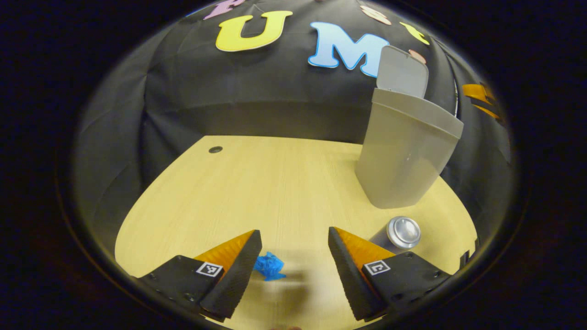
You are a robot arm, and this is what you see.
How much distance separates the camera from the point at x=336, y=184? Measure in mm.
388

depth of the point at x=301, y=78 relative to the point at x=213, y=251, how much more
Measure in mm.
393

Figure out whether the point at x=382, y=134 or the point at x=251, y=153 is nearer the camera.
point at x=382, y=134

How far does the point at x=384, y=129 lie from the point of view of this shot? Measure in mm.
268

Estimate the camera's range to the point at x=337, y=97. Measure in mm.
492

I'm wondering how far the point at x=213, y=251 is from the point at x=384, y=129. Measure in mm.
365

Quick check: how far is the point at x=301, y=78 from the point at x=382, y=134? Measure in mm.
420

